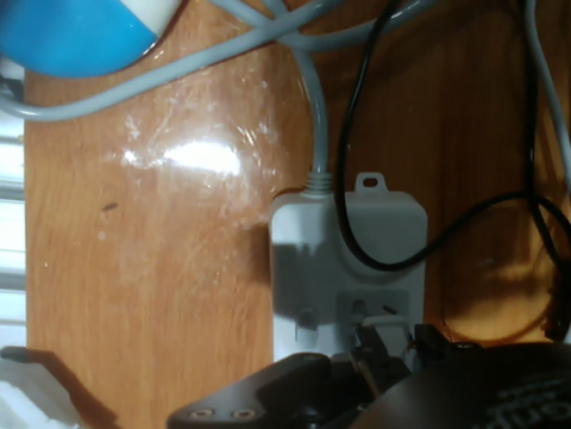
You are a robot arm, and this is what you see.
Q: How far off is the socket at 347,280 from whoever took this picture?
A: Estimated at 243 mm.
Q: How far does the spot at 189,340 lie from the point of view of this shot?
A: Maybe 277 mm.
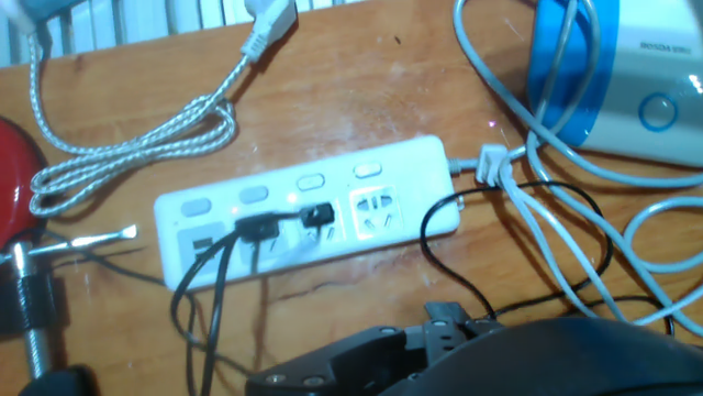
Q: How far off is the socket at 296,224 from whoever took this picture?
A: Estimated at 354 mm.
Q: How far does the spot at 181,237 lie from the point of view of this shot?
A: Maybe 356 mm.
